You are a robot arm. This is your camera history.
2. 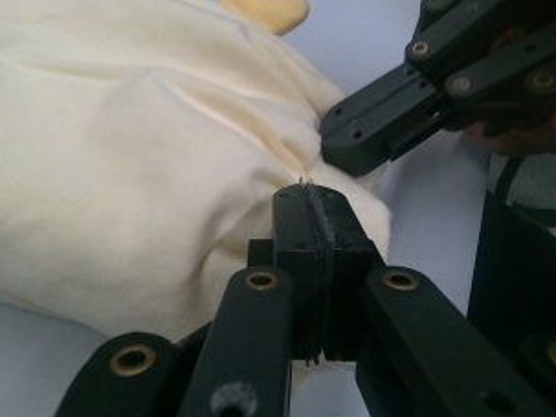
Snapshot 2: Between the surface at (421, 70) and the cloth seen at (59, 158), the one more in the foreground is the cloth seen at (59, 158).
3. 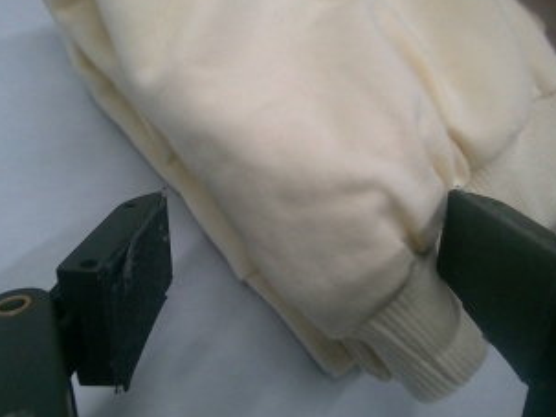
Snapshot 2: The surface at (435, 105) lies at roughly 132 millimetres from the camera.
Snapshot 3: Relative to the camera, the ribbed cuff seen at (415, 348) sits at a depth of 94 millimetres.
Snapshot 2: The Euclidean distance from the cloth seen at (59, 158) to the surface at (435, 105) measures 113 millimetres.
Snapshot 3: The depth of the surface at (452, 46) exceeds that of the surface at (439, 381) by 22 millimetres.
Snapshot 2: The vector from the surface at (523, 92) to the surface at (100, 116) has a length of 127 millimetres.
